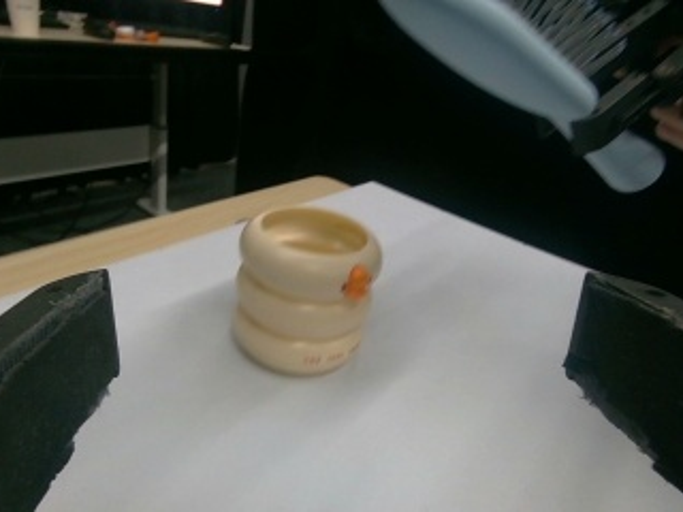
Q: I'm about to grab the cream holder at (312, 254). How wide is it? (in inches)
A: I'd say 3.6in.
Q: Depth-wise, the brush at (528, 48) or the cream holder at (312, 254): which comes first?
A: The brush is nearer.
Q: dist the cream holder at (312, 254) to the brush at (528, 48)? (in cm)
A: Approximately 17.0cm.
